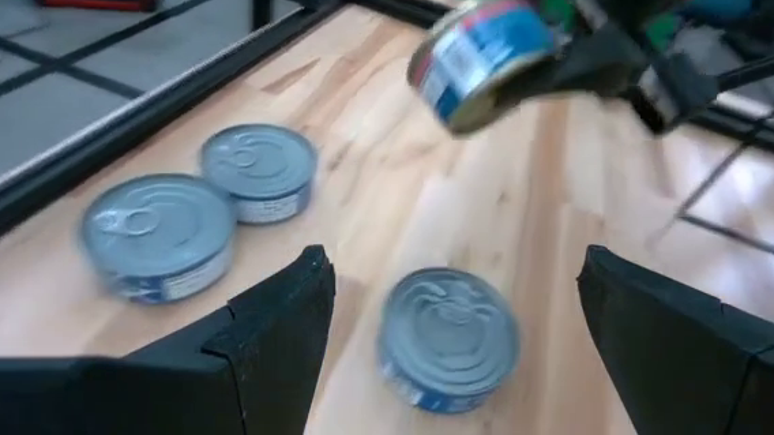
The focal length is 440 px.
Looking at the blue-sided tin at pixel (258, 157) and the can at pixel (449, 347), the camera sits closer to the can.
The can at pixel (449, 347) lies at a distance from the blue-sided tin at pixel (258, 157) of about 20.6 centimetres.
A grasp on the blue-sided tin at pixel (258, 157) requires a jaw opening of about 8.1 centimetres.
